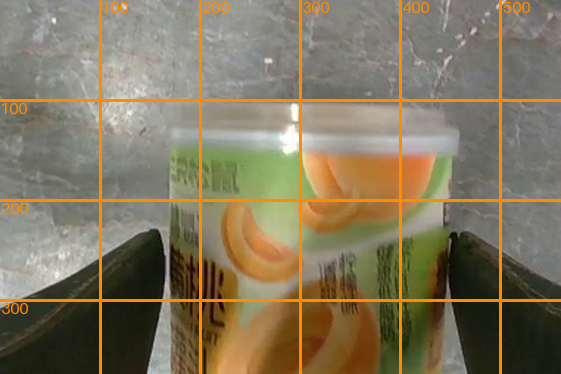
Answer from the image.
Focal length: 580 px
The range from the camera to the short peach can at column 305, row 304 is 0.12 m.
